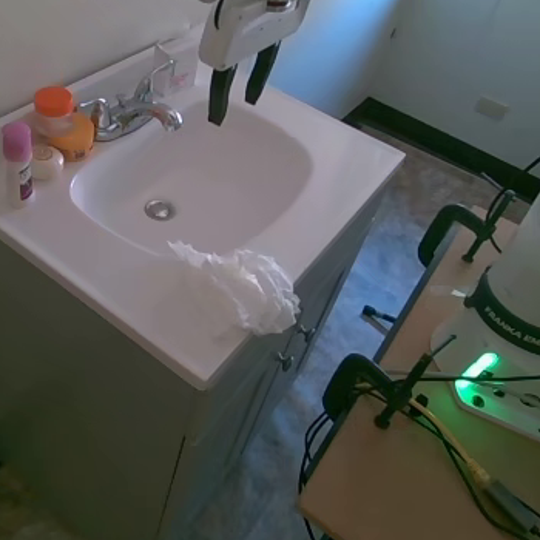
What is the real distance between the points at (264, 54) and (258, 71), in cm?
2.6
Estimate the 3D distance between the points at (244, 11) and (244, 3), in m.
0.008
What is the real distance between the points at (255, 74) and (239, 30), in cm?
15.5
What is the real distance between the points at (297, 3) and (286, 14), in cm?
3.0
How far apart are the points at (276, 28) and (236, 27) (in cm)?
11.0
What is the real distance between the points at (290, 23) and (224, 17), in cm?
15.9
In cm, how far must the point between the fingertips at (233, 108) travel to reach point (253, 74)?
5.5
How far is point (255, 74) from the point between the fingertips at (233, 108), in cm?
5.6
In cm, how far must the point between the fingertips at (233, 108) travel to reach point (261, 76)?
5.8
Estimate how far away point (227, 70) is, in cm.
73.0
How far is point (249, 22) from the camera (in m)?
0.699
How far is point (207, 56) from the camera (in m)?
0.695
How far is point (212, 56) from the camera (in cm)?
69.2
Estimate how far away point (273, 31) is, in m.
0.761
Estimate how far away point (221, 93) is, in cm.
76.3
